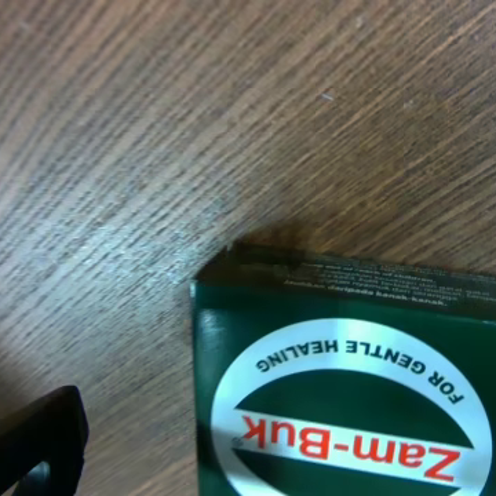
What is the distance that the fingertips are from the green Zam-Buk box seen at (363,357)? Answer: 0.8 inches
